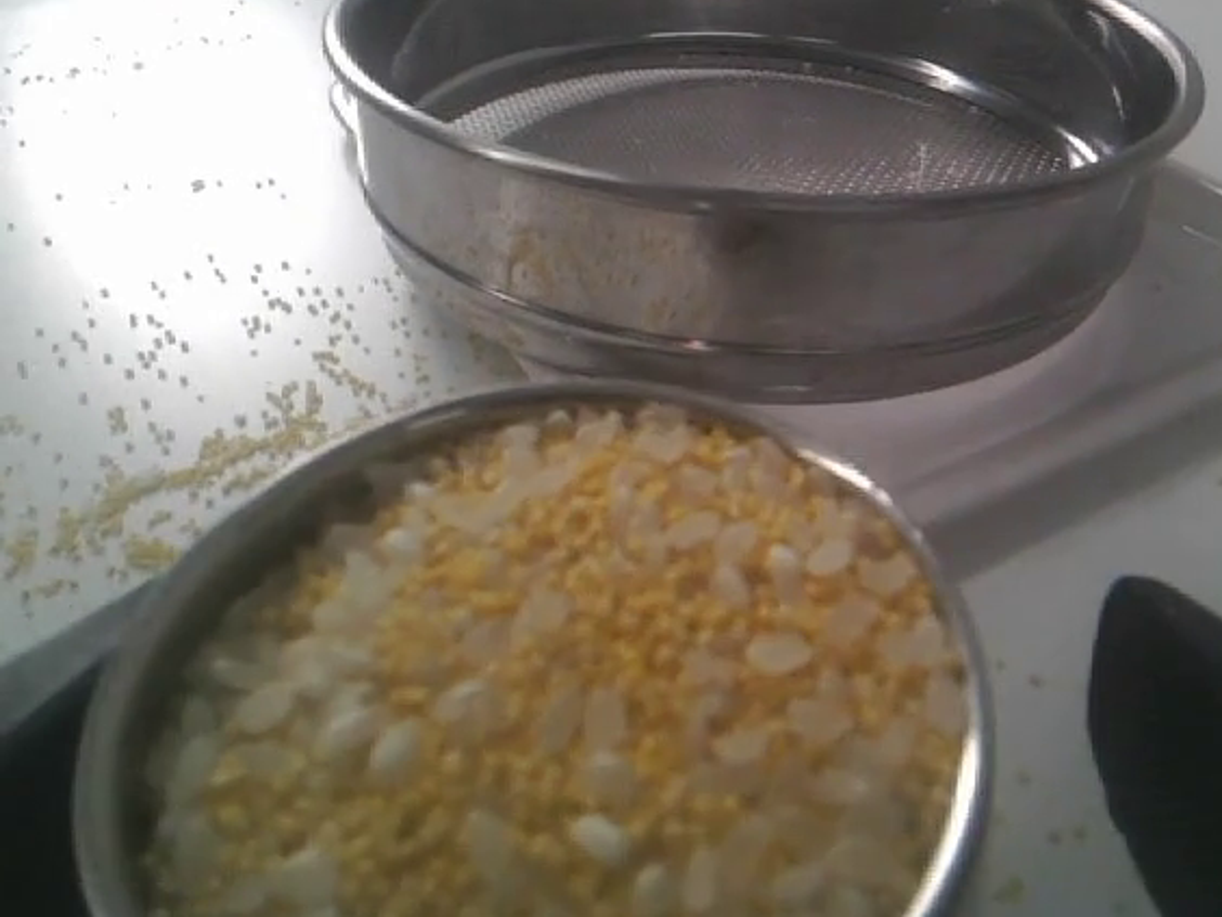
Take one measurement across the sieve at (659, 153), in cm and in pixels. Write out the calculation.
True span ≈ 17.2 cm
Opposite edges: (357, 137), (1149, 179)
Span in the image = √((1149 − 357)² + (179 − 137)²) = 793 px
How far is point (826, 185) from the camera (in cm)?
32.1
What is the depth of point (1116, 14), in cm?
30.8
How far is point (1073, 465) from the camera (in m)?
0.214
